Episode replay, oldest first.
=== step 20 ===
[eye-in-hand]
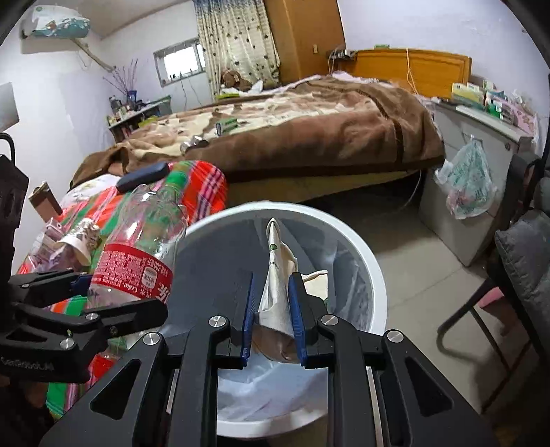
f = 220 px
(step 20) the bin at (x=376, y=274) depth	16 centimeters.
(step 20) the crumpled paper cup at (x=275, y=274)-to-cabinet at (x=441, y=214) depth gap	60 centimeters.
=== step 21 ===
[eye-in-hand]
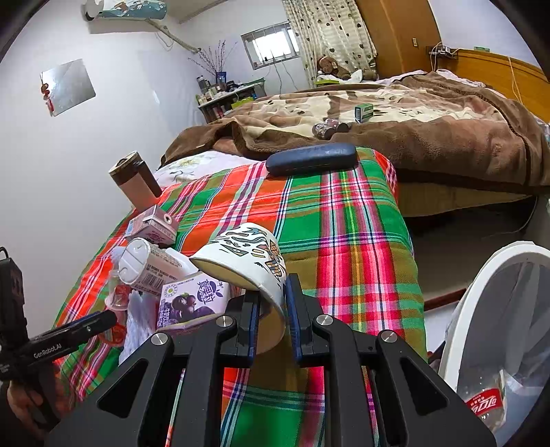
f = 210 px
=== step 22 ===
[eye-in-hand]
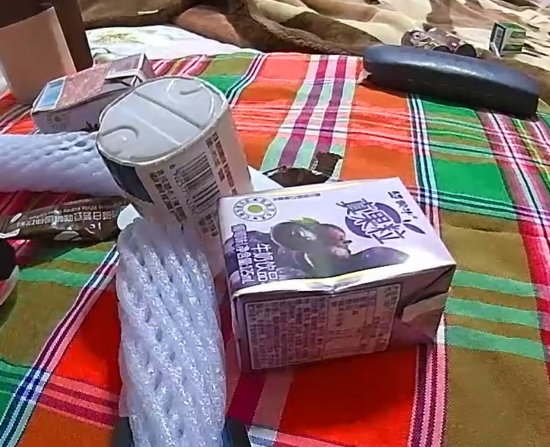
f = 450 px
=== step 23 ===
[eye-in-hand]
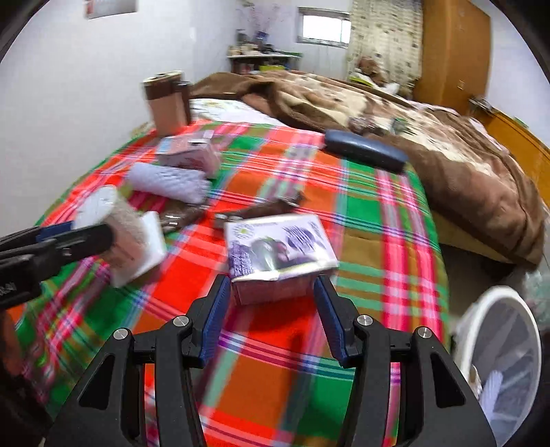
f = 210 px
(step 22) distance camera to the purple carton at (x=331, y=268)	13 centimeters.
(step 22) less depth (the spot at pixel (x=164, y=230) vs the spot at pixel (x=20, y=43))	The spot at pixel (x=164, y=230).
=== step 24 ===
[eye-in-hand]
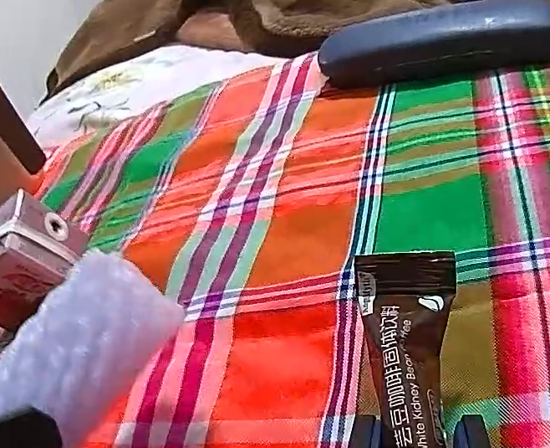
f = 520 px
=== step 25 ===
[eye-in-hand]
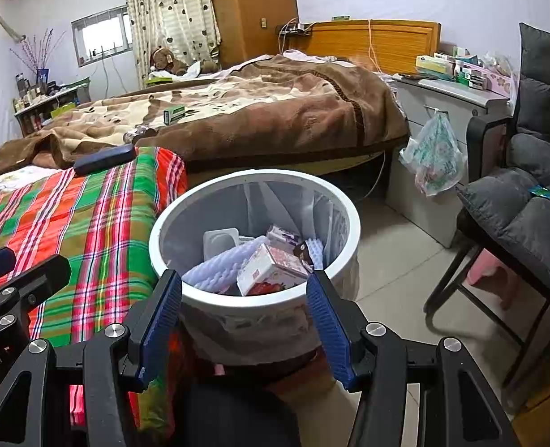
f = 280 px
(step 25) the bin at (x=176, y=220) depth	35 centimeters.
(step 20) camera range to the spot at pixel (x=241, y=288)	10 centimeters.
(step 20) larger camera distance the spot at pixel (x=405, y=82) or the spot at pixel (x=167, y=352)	The spot at pixel (x=405, y=82).
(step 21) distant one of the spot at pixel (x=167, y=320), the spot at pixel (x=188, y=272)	The spot at pixel (x=188, y=272).
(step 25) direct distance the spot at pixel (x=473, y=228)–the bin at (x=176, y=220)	54 centimeters.
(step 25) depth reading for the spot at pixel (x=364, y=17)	130 centimeters.
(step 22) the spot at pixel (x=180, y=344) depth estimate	12 centimeters.
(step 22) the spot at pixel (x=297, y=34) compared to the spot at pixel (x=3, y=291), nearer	The spot at pixel (x=3, y=291).
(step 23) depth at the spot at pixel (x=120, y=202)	12 centimeters.
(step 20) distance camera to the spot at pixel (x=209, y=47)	184 centimeters.
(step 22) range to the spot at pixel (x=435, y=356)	15 centimeters.
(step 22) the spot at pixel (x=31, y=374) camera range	14 centimeters.
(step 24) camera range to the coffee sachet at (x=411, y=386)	11 centimeters.
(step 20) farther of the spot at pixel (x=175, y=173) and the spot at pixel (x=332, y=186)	The spot at pixel (x=332, y=186).
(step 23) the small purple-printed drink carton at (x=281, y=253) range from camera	13 centimeters.
